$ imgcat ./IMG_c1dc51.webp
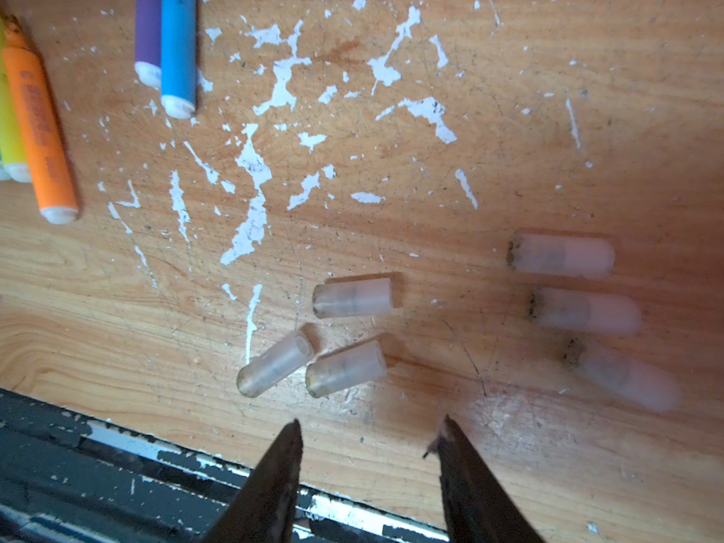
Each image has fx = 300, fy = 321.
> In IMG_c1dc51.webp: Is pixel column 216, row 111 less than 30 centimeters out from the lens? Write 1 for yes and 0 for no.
1
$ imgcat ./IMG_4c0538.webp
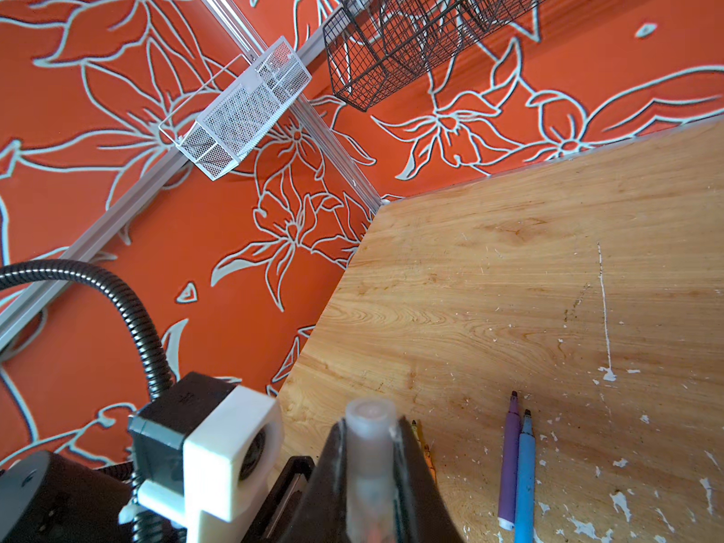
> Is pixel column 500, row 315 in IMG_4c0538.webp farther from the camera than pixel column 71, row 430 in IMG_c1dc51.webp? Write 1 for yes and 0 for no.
1
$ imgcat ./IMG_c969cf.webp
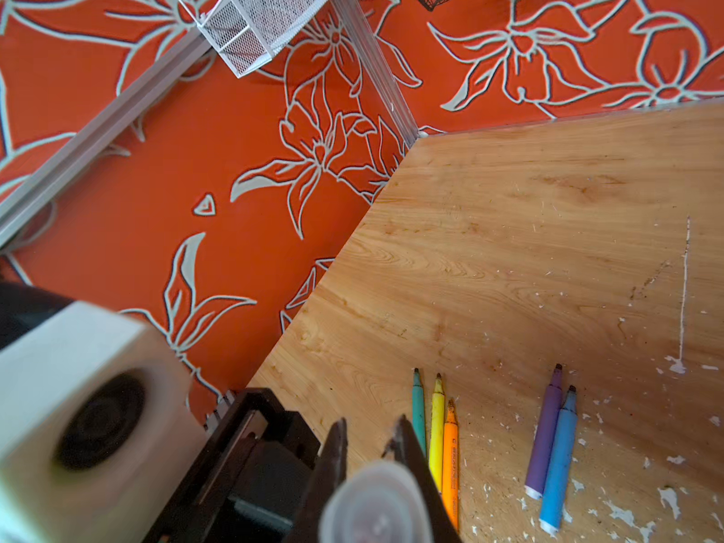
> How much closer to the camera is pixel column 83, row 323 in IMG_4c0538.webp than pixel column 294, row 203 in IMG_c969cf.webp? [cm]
15.3 centimeters
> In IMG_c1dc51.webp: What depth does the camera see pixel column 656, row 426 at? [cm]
~12.3 centimeters
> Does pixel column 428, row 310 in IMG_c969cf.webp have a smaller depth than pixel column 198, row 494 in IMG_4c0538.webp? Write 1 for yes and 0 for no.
0
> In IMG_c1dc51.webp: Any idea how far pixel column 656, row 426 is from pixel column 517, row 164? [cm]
~11.7 centimeters
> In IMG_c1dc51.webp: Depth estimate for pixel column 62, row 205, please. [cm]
~17.6 centimeters
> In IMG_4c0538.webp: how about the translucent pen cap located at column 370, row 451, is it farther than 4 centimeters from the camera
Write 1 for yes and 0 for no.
1
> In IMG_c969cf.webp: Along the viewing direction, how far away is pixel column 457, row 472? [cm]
~33.0 centimeters
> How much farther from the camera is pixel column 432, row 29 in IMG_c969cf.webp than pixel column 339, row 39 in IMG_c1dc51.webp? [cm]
42.8 centimeters
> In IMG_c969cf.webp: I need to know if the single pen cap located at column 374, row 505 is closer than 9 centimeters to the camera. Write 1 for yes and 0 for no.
1
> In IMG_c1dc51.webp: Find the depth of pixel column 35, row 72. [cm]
~18.3 centimeters
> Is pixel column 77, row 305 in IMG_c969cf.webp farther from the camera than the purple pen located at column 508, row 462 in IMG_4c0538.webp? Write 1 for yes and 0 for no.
0
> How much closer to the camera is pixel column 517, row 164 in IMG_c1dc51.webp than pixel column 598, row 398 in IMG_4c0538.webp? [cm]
17.3 centimeters
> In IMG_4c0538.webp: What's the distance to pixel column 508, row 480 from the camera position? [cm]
~30.8 centimeters
